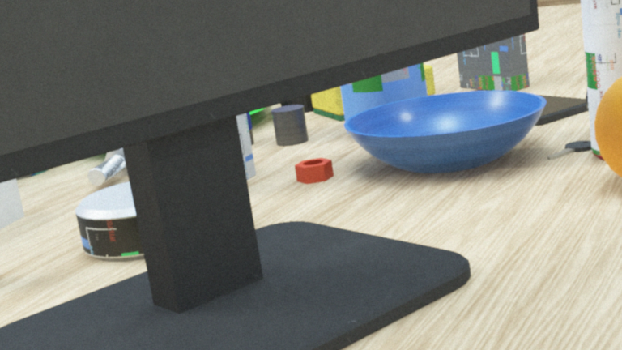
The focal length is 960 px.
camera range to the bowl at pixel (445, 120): 809 millimeters
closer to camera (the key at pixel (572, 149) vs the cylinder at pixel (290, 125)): the key
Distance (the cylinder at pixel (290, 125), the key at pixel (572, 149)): 273 millimeters
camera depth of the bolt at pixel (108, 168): 834 millimeters
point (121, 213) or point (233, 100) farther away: point (121, 213)
